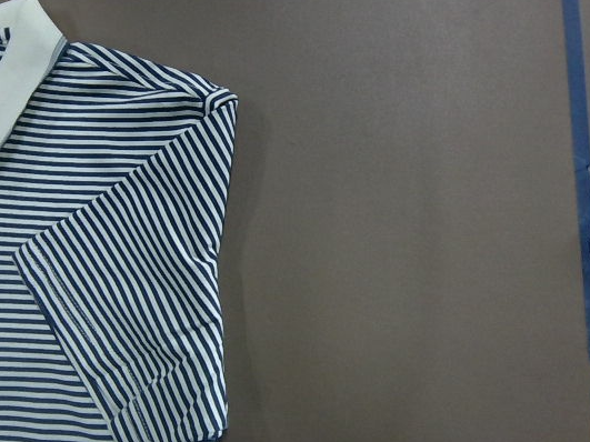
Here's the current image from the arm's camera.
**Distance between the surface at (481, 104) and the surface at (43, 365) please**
approx. 32.0 cm

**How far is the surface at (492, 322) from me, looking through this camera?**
approx. 30.7 cm

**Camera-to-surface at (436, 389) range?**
approx. 30.6 cm

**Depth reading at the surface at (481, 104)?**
approx. 32.3 cm

